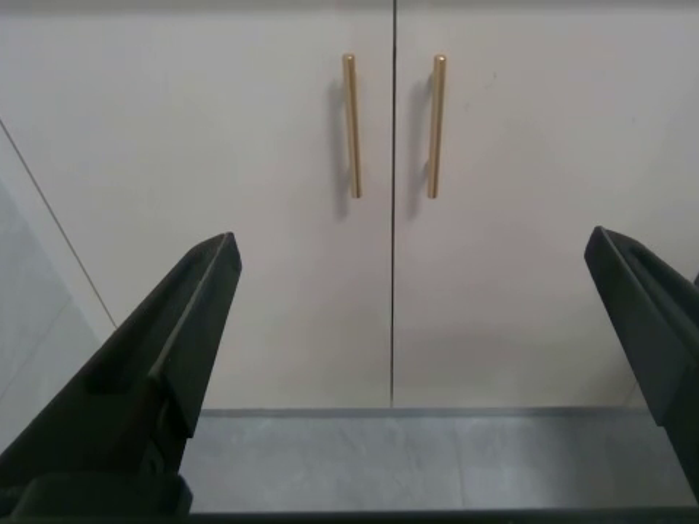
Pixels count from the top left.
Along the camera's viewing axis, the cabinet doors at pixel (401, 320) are 632 mm out.
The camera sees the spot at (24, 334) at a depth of 567 mm.
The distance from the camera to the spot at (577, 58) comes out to 403 mm.
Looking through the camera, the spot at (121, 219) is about 547 mm away.
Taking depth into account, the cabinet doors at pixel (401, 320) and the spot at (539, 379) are 255 mm apart.
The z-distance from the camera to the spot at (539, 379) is 709 mm.
